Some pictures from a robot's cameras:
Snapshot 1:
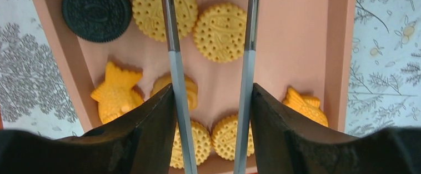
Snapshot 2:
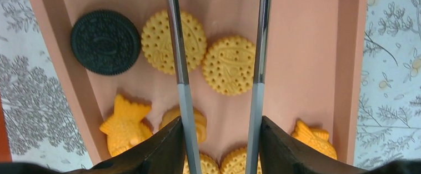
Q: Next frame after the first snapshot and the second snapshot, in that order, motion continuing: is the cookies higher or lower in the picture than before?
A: lower
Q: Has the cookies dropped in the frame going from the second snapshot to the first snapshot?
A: no
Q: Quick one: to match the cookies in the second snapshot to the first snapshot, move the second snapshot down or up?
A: up
